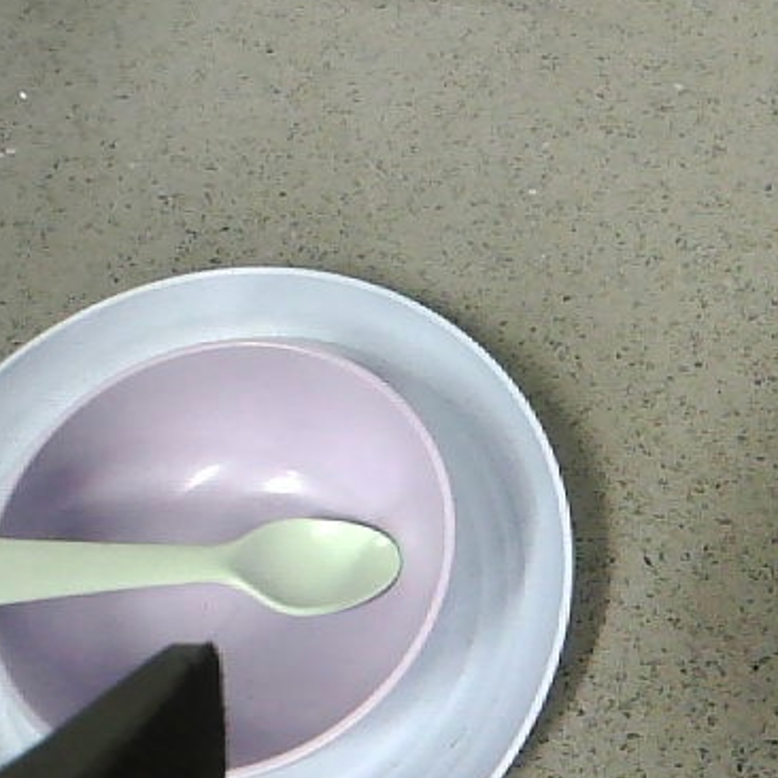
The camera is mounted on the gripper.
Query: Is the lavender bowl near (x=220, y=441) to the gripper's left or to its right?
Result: From what I can see, left.
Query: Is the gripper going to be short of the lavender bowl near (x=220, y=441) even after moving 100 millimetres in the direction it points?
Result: yes
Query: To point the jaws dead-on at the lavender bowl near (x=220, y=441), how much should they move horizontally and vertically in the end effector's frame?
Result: Go 101 millimetres left and 50 millimetres down.
